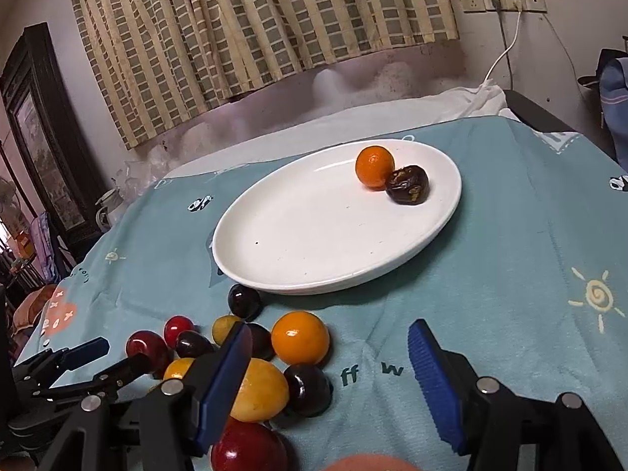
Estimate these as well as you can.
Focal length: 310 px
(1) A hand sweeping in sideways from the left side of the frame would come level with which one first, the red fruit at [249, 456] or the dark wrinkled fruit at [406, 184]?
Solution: the red fruit
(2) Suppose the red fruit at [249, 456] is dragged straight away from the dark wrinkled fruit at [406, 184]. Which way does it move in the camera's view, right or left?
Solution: left
